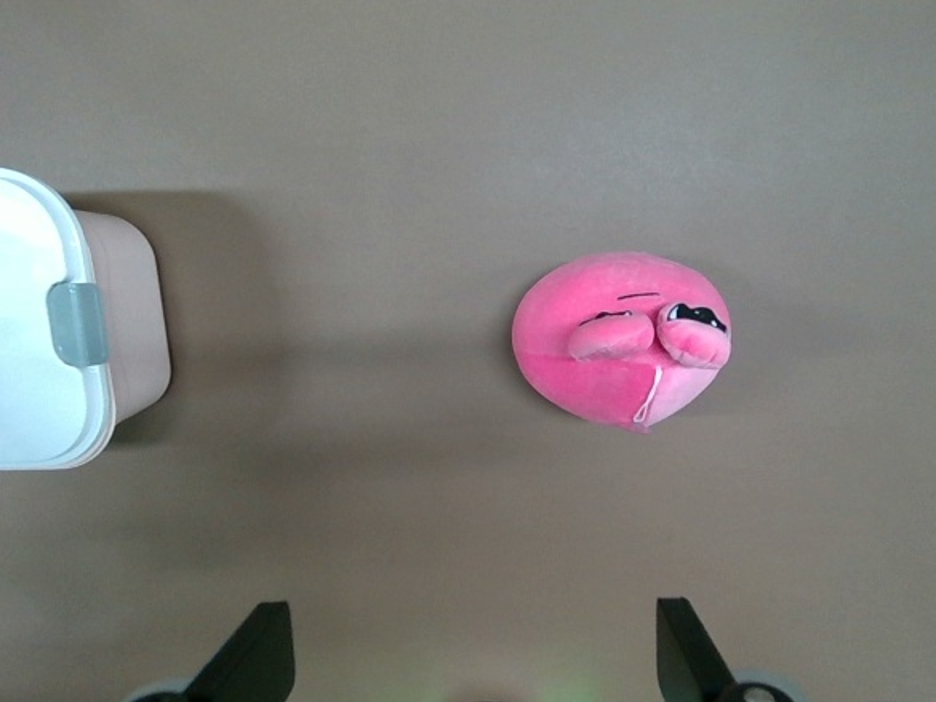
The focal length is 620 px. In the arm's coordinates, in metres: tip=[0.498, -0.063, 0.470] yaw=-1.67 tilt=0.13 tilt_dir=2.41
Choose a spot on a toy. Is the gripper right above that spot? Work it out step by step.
Toy: at (620, 335)
Going straight down, the gripper lands at: (531, 360)
Gap right in the picture ~ 0.065 m
Gap up in the picture ~ 0.035 m
Picture right, in the arm's axes = (cos(yaw), sin(yaw)) = (cos(-1.67), sin(-1.67)) = (-0.099, -0.995)
Picture up, in the arm's axes = (-sin(yaw), cos(yaw)) = (0.995, -0.099)
Move = gap right * picture right + gap up * picture up = 0.065 * (-0.099, -0.995) + 0.035 * (0.995, -0.099) = (0.028, -0.068) m
Goal = tip + move = (0.498, -0.063) + (0.028, -0.068) = (0.526, -0.131) m
Distance to move = sqrt(0.028**2 + (-0.068)**2) = 0.074 m
Lined up (within 0.02 m)? 0.074 >= 0.02, so no
